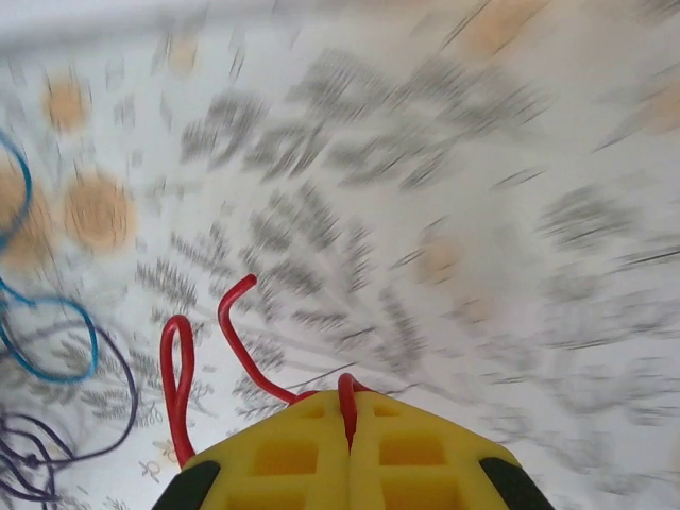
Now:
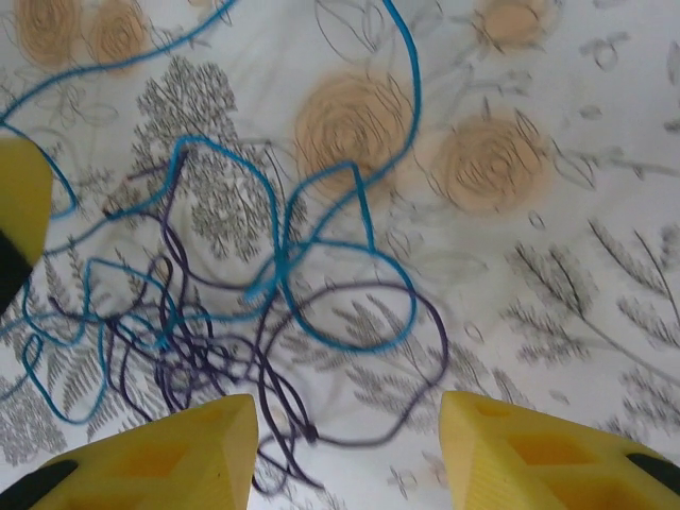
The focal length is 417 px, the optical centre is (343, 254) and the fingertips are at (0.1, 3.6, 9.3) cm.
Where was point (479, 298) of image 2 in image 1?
[133, 313]
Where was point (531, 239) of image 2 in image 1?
[144, 259]
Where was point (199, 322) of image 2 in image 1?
out of view
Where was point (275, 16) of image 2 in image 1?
out of view
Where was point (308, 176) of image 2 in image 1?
out of view
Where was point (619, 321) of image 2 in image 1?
[215, 302]
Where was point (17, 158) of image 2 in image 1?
out of view
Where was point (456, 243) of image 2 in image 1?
[102, 279]
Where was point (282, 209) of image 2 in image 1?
out of view
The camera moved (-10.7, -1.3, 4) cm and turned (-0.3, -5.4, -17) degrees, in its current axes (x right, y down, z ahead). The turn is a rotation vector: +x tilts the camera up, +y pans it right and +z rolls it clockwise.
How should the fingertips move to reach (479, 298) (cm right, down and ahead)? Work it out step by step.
In image 1: (133, 313)
Lens distortion: small
With the camera's turn undone = (133, 313) rotated by (0.3, 5.4, 17) degrees = (172, 253)
Shift in x = 172 - 479 = -307 px
Pixels from centre = 172 - 343 = -171 px
Depth = (focal length * move right - pixels from centre * move ahead) / shift = (417 * (-10.7) - (-171) * 4) / (-307) = (-4461.9 - (-684)) / (-307) = -3777.9 / (-307) = 12.3 cm
Right of the camera = (x - centre x) * depth / focal length = (479 - 343) * 12.3 / 417 = 4.0 cm
Down from the camera = (y - centre y) * depth / focal length = (298 - 254) * 12.3 / 417 = 1.3 cm
Offset = (right, down, depth) - fingertips = (4.0, 1.3, 12.3) - (0.1, 3.6, 9.3) = (3.9, -2.3, 3.0) cm
Between the fingers? no
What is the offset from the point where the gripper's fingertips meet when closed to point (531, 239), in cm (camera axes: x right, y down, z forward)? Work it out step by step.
In image 1: (144, 259)
Lens distortion: small
With the camera's turn undone = (144, 259) rotated by (0.3, 5.4, 17) degrees = (197, 206)
Shift in x = 197 - 531 = -334 px
Pixels from centre = 197 - 343 = -146 px
Depth = (focal length * move right - pixels from centre * move ahead) / shift = (417 * (-10.7) - (-146) * 4) / (-334) = (-4461.9 - (-584)) / (-334) = -3877.9 / (-334) = 11.6 cm
Right of the camera = (x - centre x) * depth / focal length = (531 - 343) * 11.6 / 417 = 5.2 cm
Down from the camera = (y - centre y) * depth / focal length = (239 - 254) * 11.6 / 417 = -0.4 cm
Offset = (right, down, depth) - fingertips = (5.2, -0.4, 11.6) - (0.1, 3.6, 9.3) = (5.1, -4.0, 2.3) cm
Between the fingers? no
